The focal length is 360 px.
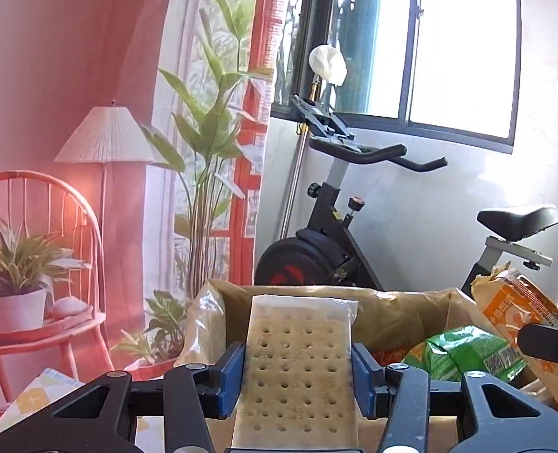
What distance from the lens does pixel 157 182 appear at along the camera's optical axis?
30.20 inches

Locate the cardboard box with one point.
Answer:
[397,313]

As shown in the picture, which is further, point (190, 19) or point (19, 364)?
point (190, 19)

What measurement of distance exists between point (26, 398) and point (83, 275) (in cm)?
33.3

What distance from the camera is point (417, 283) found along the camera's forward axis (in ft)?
4.078

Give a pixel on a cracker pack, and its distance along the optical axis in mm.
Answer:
(299, 367), 122 mm

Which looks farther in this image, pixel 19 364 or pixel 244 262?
pixel 244 262

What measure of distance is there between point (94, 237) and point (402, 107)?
1.216 m

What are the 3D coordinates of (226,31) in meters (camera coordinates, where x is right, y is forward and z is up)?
(-0.134, 0.791, 0.490)

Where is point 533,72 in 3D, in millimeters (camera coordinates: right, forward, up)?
(827, 880, 543)

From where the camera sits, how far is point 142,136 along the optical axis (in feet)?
2.333

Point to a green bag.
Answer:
[464,356]

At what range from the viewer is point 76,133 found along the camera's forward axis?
59.6 centimetres

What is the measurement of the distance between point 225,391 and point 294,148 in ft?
4.671

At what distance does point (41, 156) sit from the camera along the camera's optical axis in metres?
0.554

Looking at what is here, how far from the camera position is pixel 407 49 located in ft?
4.250

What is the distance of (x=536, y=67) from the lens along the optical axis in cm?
86.9

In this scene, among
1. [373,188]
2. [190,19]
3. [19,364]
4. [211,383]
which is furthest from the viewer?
[373,188]

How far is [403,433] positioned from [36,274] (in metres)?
0.728

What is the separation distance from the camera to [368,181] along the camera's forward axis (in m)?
1.392
